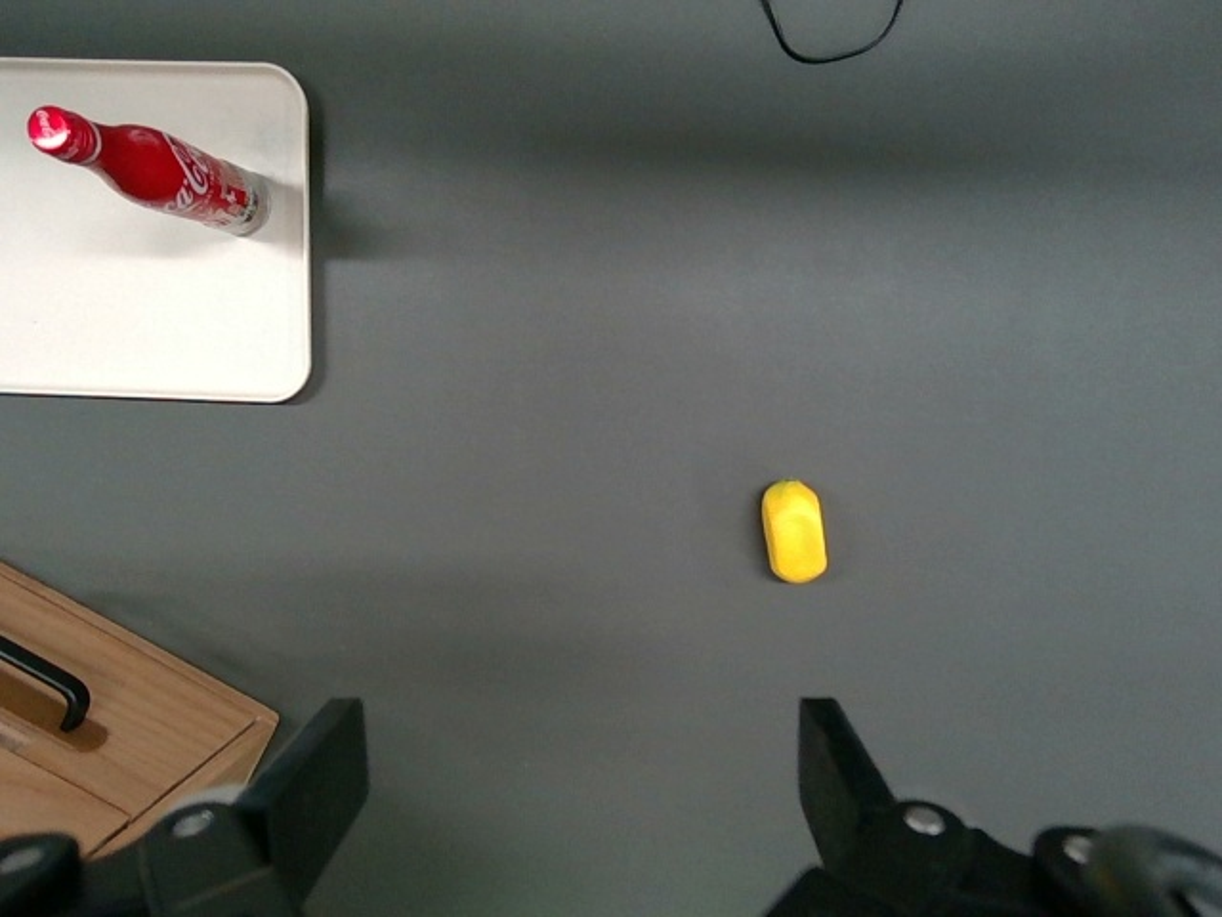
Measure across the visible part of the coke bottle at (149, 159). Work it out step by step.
Actual span ≈ 5.0 cm
Opposite edges: (131, 199), (162, 131)
Apparent span = √((162 − 131)² + (199 − 131)²) = 75 px
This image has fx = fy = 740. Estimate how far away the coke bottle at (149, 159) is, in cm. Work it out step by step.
Distance from the camera = focal length × actual span ÷ apparent span = 740 × 5.0 ÷ 75 = 49.3 cm
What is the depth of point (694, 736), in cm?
63.1
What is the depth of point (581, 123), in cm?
57.6
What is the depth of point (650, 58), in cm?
56.8
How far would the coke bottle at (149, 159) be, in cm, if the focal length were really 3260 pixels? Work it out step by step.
Distance from the camera = focal length × actual span ÷ apparent span = 3260 × 5.0 ÷ 75 = 217.3 cm
